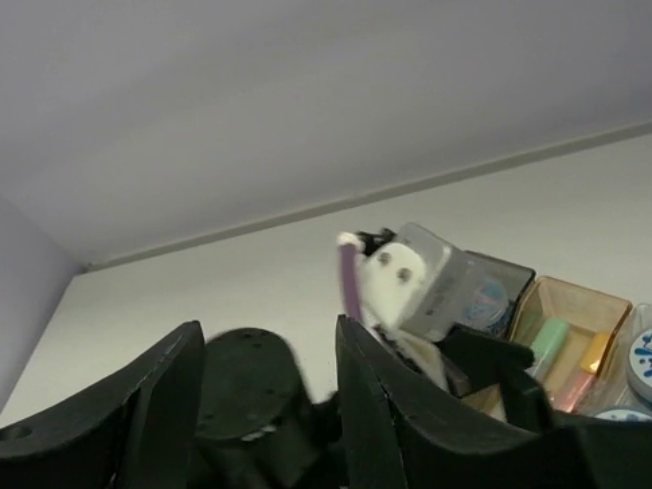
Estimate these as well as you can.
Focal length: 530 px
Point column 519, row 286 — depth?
Approx. 50.2 cm

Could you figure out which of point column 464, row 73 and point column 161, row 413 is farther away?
Point column 464, row 73

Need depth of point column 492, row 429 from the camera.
Approx. 7.3 cm

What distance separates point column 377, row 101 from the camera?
Approx. 69.1 cm

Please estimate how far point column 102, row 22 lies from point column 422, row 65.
Approx. 39.9 cm

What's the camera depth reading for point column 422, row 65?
Approx. 64.5 cm

